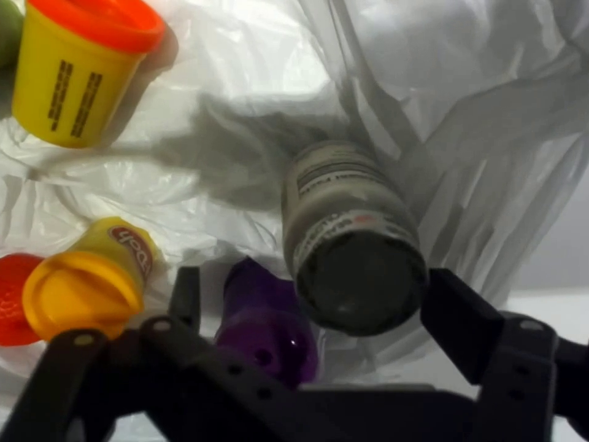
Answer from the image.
what depth is the dark-lidded jar at
In millimetres, please. Roughly is fine.
150 mm.
What gripper opening do I need for the dark-lidded jar? In millimetres, please. Roughly is fine.
43 mm.
